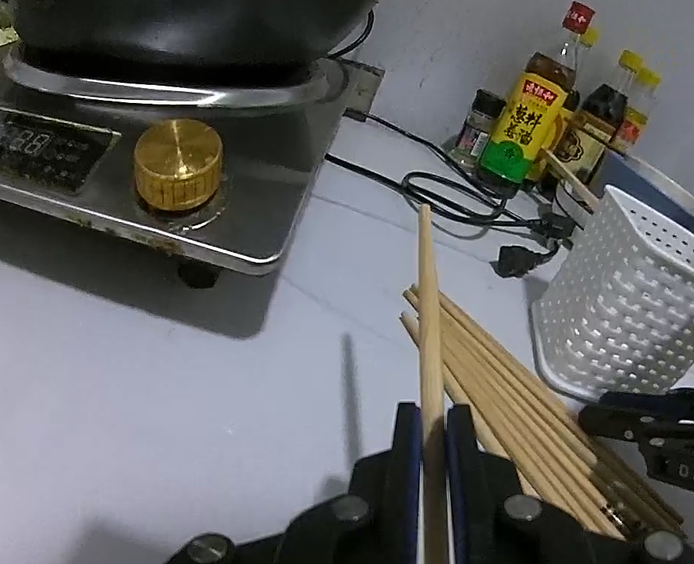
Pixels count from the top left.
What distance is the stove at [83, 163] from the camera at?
The stove at [83, 163] sits about 18.9 centimeters away.

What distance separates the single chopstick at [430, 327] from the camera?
About 14.9 centimeters from the camera.

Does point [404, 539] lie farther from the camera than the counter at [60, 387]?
no

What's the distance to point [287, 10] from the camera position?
Roughly 23.3 centimeters.

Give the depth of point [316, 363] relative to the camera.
Depth: 23.4 centimeters.

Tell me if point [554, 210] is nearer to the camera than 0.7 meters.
yes

